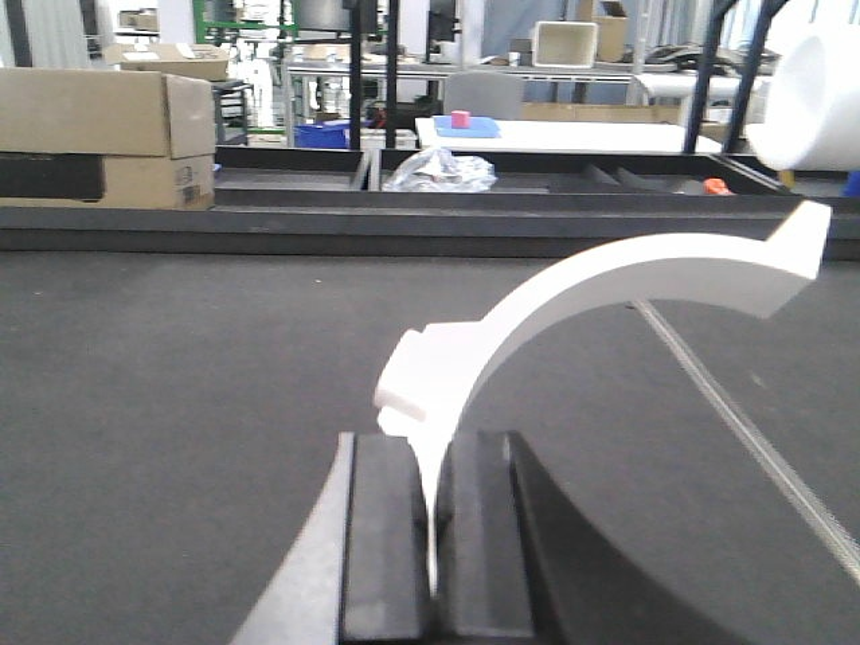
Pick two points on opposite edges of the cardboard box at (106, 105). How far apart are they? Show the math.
Physical size ≈ 12.9 cm
Endpoints: (105, 153), (108, 71)
Apparent size = √((108 − 105)² + (153 − 71)²) = 82 px
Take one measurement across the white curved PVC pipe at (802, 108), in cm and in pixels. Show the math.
Physical size ≈ 25.3 cm
Endpoints: (802, 38), (802, 168)
Apparent size = 168 − 38 = 130 px
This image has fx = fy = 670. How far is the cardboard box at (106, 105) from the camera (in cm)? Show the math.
Distance = focal length × physical size / apparent size = 670 × 12.9 / 82 = 105.4 cm
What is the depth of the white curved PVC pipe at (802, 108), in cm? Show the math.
Distance = focal length × physical size / apparent size = 670 × 25.3 / 130 = 130.4 cm
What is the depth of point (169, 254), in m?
1.126
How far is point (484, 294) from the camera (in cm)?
101.0
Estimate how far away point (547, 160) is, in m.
2.099
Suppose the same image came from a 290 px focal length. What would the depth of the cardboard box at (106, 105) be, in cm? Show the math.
Distance = focal length × physical size / apparent size = 290 × 12.9 / 82 = 45.6 cm
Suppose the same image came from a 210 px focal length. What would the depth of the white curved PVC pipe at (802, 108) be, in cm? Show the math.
Distance = focal length × physical size / apparent size = 210 × 25.3 / 130 = 40.9 cm
